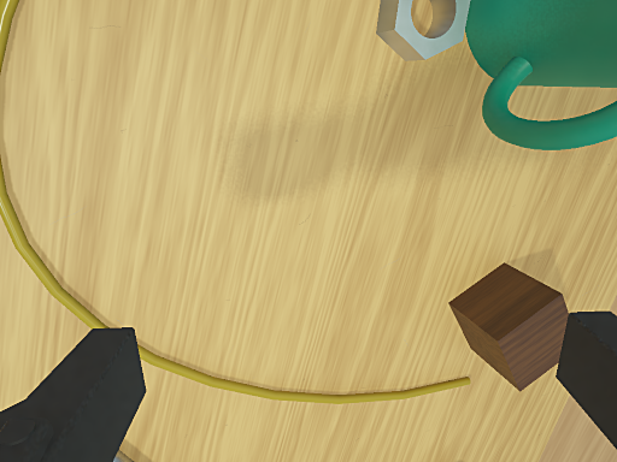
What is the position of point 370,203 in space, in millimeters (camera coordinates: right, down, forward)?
(30, -13, 212)

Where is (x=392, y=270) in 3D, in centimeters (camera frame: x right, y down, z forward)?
(4.4, 2.1, 22.9)

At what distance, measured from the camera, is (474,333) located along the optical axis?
24.0 centimetres

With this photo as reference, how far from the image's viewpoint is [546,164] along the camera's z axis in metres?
0.238

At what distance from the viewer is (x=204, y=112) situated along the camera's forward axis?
0.577 ft

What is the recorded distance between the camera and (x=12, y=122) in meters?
0.157

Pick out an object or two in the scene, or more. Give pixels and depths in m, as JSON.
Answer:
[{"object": "nut", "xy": [406, 36], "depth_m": 0.174}, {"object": "block", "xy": [512, 324], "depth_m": 0.215}]

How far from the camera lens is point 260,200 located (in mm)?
195

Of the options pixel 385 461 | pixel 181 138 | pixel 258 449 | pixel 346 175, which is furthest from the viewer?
pixel 385 461

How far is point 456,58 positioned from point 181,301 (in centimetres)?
16.9

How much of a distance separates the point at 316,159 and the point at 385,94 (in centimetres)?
4.3

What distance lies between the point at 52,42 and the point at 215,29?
57 millimetres

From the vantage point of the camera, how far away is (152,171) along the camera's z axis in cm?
17.7

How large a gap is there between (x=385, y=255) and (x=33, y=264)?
156 mm

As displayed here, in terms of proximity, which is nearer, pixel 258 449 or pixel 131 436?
pixel 131 436

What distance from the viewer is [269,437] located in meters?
0.239

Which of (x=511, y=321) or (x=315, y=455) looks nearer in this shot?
(x=511, y=321)

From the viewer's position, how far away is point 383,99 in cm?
19.7
